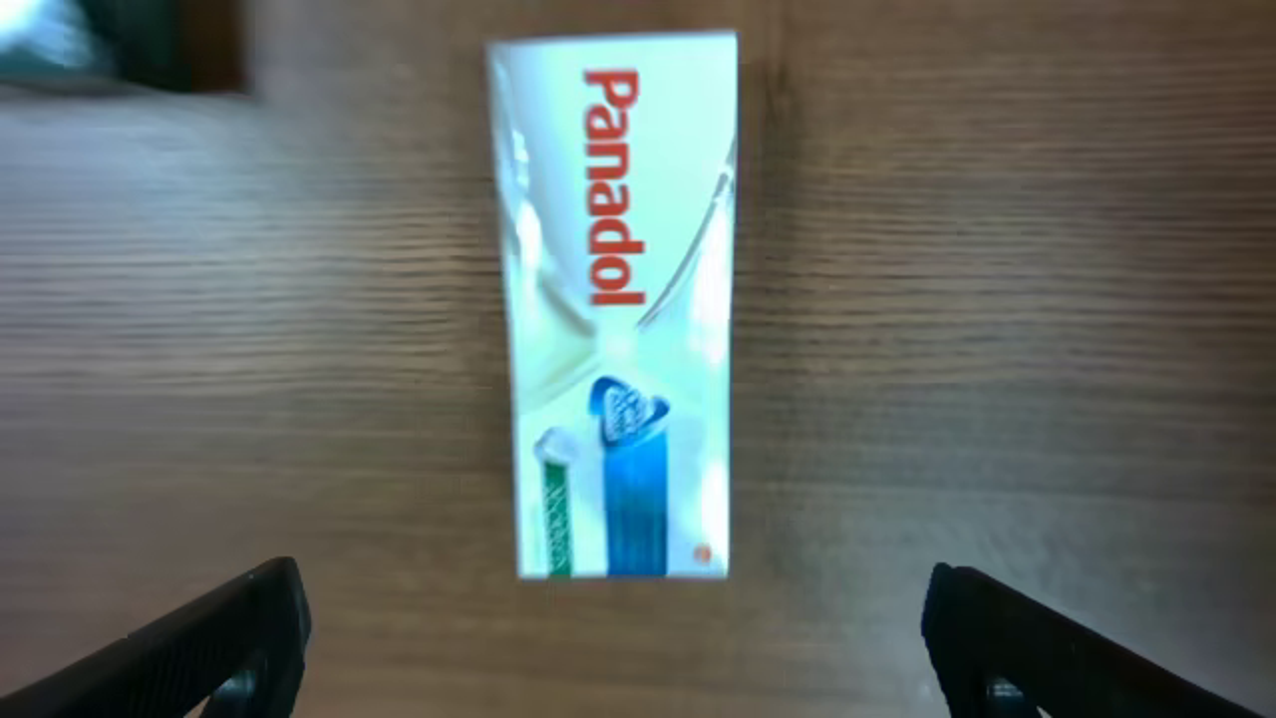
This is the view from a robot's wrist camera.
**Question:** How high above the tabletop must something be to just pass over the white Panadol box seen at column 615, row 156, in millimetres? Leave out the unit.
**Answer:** 27

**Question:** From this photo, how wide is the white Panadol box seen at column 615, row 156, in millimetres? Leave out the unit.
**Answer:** 48

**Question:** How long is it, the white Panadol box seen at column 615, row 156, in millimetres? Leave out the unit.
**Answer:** 119

